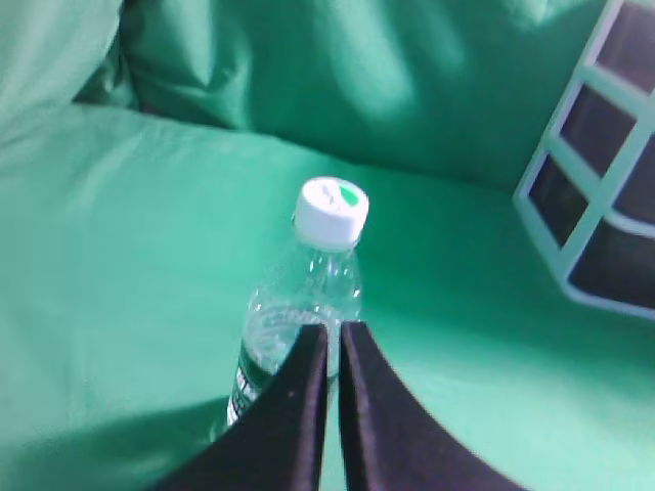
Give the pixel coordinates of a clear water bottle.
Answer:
(306, 292)

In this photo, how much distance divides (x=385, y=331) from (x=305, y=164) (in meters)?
0.322

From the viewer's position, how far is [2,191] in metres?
0.480

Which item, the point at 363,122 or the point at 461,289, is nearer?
the point at 461,289

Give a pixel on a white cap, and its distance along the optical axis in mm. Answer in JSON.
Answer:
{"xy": [332, 213], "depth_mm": 218}

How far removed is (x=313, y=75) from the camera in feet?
2.191

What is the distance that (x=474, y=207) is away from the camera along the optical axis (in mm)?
688

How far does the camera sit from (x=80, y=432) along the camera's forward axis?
29.8 cm

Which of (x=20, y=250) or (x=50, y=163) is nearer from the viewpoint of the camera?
(x=20, y=250)

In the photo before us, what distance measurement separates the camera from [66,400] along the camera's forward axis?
31.3 cm

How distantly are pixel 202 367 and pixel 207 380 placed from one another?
0.012 meters

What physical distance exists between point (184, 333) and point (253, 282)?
0.281 ft

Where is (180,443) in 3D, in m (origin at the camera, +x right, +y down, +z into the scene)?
(-0.088, 0.129, 0.305)

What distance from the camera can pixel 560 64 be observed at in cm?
63.9

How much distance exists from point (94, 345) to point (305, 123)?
1.451ft

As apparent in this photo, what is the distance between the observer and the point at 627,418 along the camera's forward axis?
0.405 m

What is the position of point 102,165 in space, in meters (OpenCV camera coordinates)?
(-0.250, -0.071, 0.563)

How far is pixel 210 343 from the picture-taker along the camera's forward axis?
1.239ft

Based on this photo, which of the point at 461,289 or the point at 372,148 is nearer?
the point at 461,289
